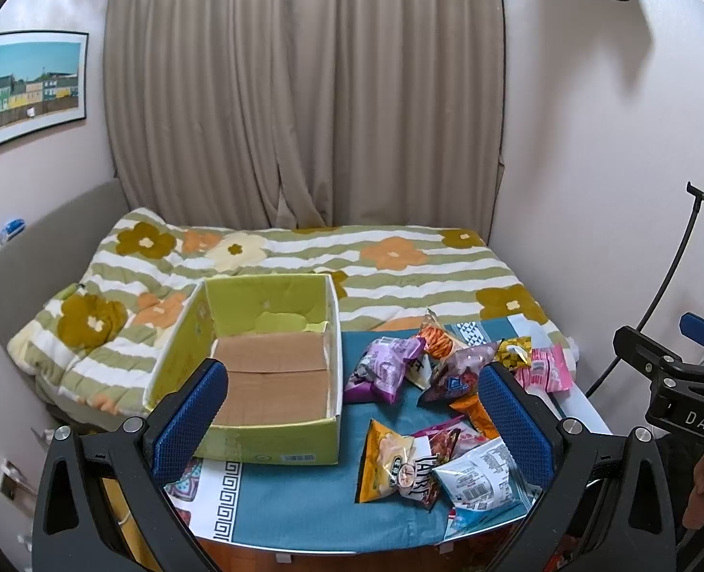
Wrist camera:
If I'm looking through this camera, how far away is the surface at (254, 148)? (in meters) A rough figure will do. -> 1.31 m
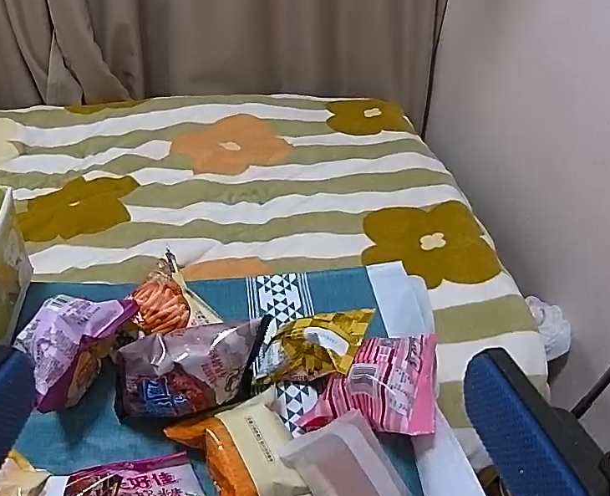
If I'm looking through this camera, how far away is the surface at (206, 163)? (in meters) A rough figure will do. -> 1.17 m
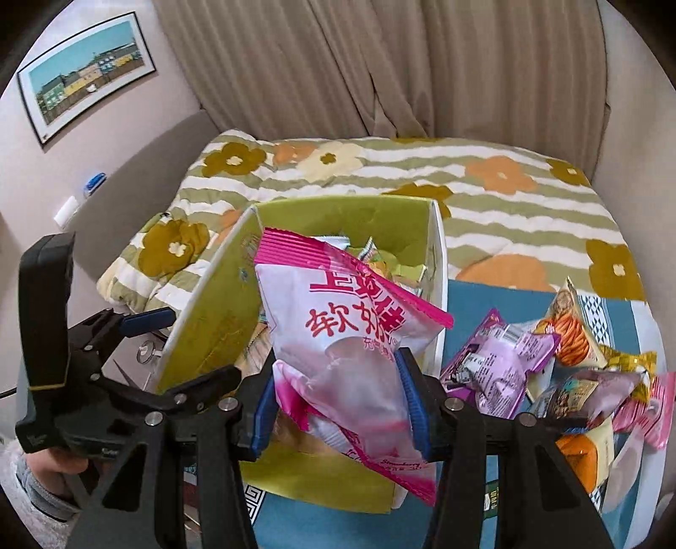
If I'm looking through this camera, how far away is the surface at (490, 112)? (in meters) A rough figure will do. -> 0.88 m
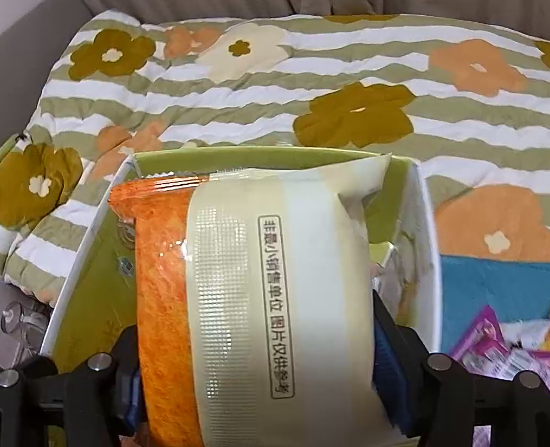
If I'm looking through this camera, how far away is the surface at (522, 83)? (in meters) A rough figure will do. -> 0.66 m
